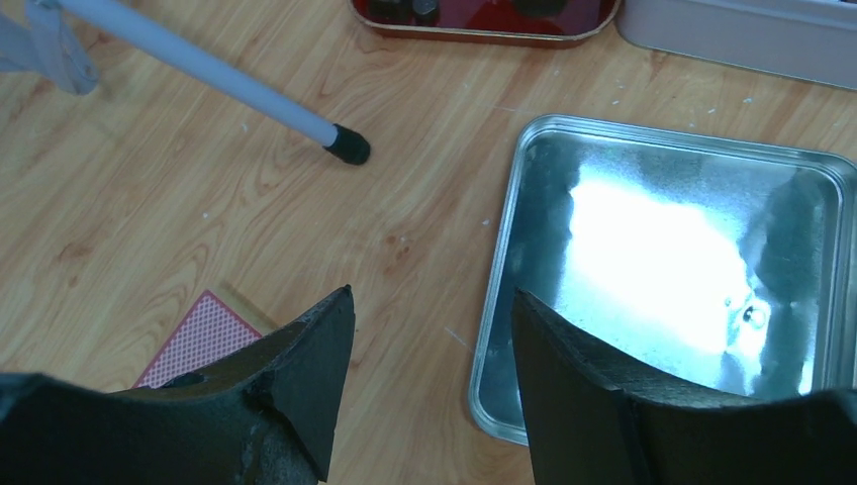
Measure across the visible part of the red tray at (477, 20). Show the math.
True size ~ 15.0 cm
Edges: (364, 23), (607, 23)
Size in the image = 607 - 364 = 243 px
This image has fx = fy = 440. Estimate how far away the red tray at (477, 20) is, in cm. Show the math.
Distance = focal length * true size / size in the image = 440 * 15.0 / 243 = 27.2 cm
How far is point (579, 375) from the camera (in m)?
0.081
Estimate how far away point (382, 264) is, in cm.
26.7
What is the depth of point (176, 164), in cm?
29.5
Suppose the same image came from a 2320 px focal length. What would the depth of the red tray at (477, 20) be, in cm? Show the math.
Distance = focal length * true size / size in the image = 2320 * 15.0 / 243 = 143.2 cm
